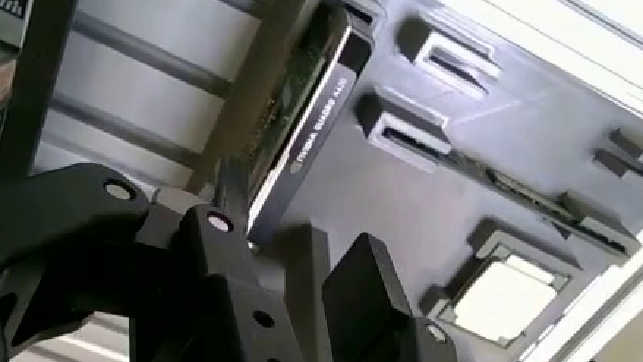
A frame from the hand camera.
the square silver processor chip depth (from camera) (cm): 29.5
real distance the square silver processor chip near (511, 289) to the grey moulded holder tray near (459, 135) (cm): 8.6
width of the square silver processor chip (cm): 4.8
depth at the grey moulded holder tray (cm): 26.8
